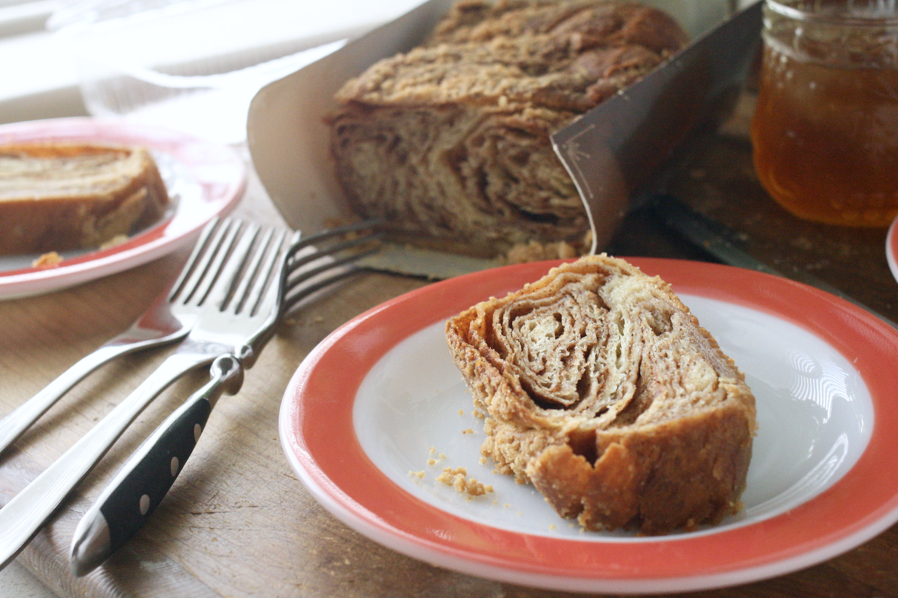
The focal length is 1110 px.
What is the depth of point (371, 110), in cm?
46.0
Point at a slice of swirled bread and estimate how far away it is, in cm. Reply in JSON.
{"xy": [608, 397], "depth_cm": 28.9}
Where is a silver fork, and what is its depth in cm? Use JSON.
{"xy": [197, 409], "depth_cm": 31.2}
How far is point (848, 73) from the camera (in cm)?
38.5
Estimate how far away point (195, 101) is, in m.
0.582
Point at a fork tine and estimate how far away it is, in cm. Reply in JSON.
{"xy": [334, 233], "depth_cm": 43.8}
